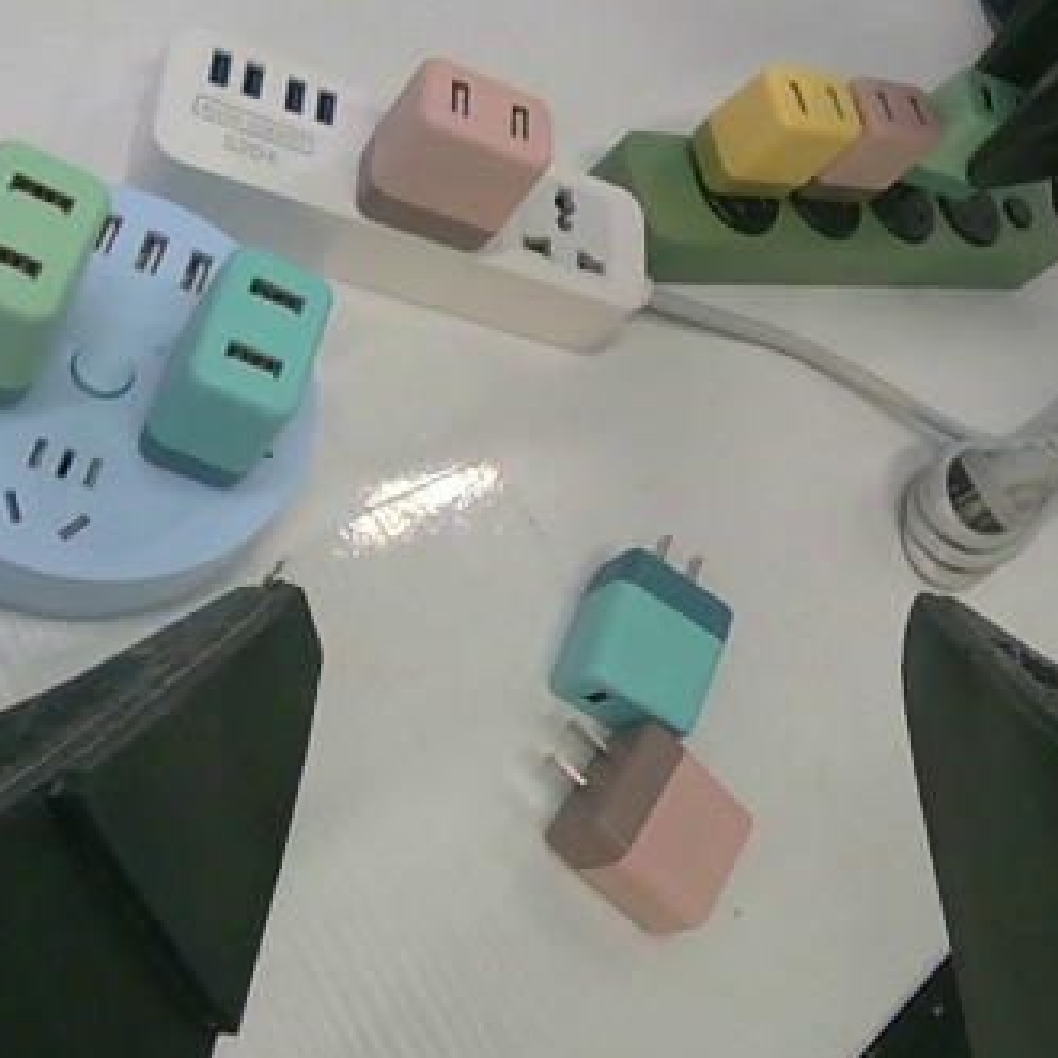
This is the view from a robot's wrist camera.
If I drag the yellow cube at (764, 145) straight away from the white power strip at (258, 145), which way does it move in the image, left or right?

Right.

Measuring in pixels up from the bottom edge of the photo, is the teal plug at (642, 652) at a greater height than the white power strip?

No.

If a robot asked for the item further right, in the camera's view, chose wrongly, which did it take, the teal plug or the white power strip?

The white power strip.

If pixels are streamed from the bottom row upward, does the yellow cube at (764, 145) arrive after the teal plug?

Yes.

